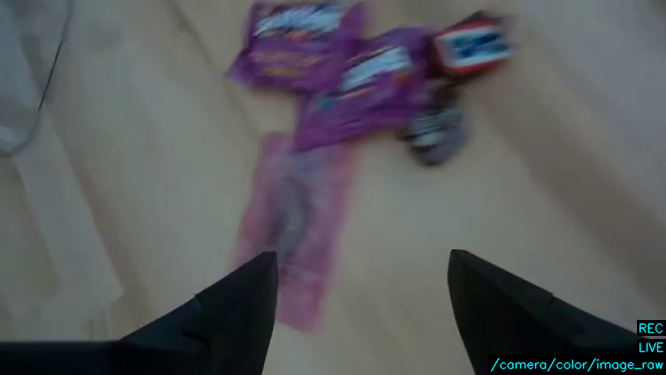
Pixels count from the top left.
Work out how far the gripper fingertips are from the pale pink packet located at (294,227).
Roughly 11.4 centimetres.
